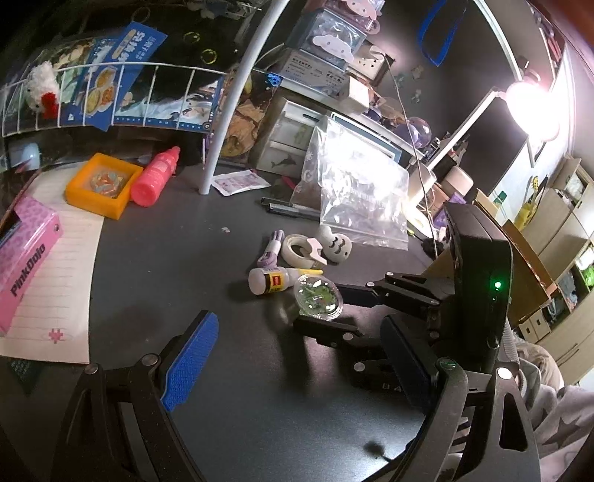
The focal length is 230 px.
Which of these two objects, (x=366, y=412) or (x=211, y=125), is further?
(x=211, y=125)

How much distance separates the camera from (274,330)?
0.577 feet

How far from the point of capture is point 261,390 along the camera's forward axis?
0.136 meters

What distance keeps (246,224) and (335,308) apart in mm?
133

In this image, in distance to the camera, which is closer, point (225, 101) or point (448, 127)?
point (225, 101)

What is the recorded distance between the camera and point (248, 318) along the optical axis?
17.3 cm

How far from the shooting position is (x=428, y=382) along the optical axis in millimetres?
61

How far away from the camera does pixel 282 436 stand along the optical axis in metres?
0.117

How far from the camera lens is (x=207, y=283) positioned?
6.99 inches

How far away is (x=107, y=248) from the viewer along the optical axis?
14.7 centimetres

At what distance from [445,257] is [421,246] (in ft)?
0.583

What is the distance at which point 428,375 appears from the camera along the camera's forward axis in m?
0.063

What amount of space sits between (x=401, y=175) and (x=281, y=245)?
293mm

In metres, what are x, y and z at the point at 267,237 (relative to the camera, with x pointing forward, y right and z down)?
(0.250, -0.031, -0.016)

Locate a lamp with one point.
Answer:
(531,104)

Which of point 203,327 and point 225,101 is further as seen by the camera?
point 225,101

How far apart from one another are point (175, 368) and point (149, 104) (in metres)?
0.236

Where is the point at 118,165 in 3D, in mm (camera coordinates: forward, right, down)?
(184, -197, -98)
